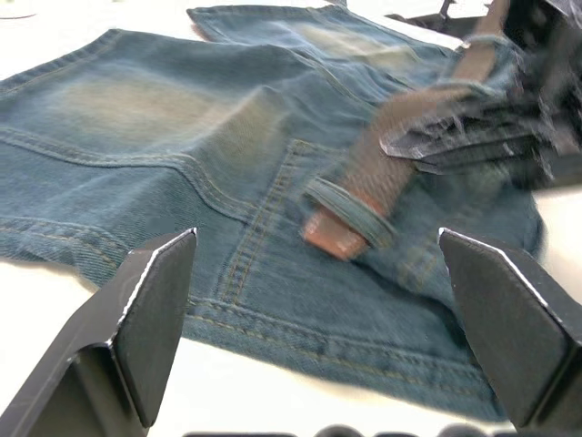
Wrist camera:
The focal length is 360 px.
Comparing the point at [431, 225] and the point at [384, 290], the more distant object is the point at [431, 225].
From the lens, the point at [214, 293] is about 153 millimetres away.
Looking through the camera, the point at [550, 290] is about 67 millimetres away.
In camera coordinates, the point at [422, 70] has a depth of 417 millimetres.
The point at [118, 100] has a depth from the camera of 265 millimetres.
